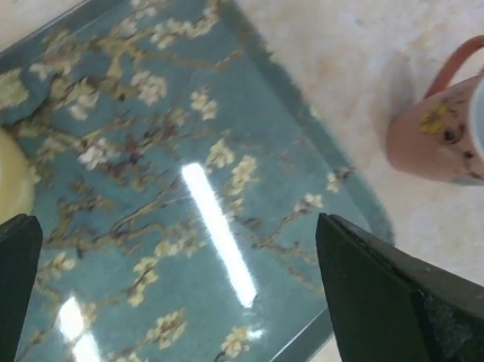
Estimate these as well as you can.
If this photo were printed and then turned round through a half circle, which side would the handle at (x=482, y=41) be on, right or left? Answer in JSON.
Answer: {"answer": "left"}
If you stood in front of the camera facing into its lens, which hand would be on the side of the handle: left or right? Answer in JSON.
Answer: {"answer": "left"}
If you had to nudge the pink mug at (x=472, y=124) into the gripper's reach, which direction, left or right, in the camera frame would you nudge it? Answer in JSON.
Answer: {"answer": "left"}
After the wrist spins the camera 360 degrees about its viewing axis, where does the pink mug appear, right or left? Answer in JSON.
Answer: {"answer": "right"}
